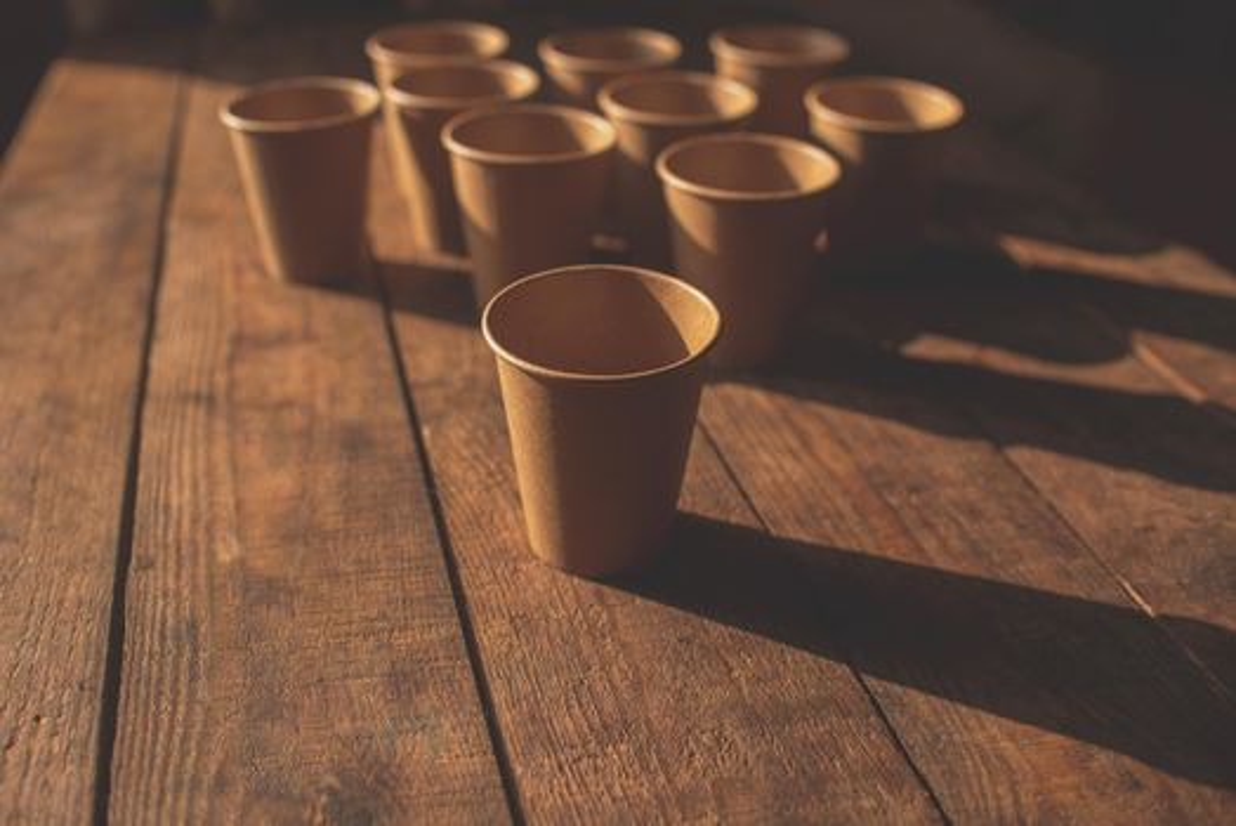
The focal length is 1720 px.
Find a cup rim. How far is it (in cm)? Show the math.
Location: (600, 376)
Edges: (482, 329), (720, 322)
Apparent span = √((720 - 482)² + (329 - 322)²) = 238 px
Actual span ≈ 7.7 cm
Distance from the camera = focal length · actual span / apparent span = 1720 · 7.7 / 238 = 55.6 cm
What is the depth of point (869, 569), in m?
0.607
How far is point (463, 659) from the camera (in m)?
0.569
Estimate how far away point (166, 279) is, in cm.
79.6
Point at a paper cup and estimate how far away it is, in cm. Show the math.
Location: (600, 407)
Edges: (595, 574), (602, 267)
Apparent span = √((602 - 595)² + (574 - 267)²) = 307 px
Actual span ≈ 10.6 cm
Distance from the camera = focal length · actual span / apparent span = 1720 · 10.6 / 307 = 59.4 cm
